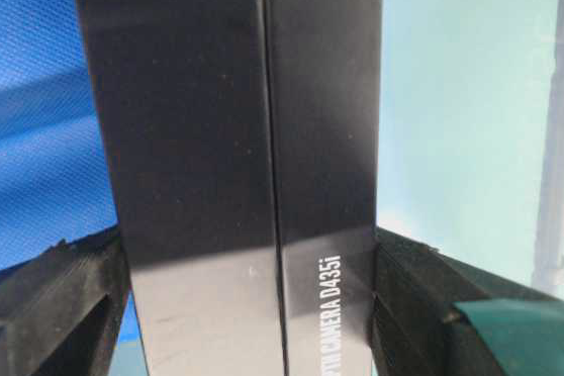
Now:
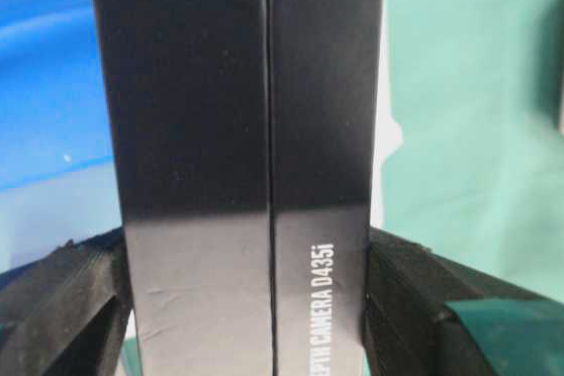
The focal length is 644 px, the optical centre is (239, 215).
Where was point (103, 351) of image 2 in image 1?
on the gripper
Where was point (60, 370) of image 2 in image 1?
on the gripper
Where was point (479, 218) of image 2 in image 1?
out of view
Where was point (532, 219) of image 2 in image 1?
out of view
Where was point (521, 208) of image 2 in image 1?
out of view
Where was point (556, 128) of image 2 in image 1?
out of view
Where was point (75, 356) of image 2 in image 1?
on the gripper
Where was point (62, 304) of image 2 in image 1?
on the gripper
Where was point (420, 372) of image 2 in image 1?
on the gripper
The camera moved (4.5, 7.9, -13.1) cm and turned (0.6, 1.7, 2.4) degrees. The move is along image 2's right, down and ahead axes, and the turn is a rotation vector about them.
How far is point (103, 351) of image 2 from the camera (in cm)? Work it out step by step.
Same point in image 1: it moves with the camera, so can't triangulate
Estimated depth ≈ 14.4 cm
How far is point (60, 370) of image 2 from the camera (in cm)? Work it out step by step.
Same point in image 1: it moves with the camera, so can't triangulate
Estimated depth ≈ 13.3 cm
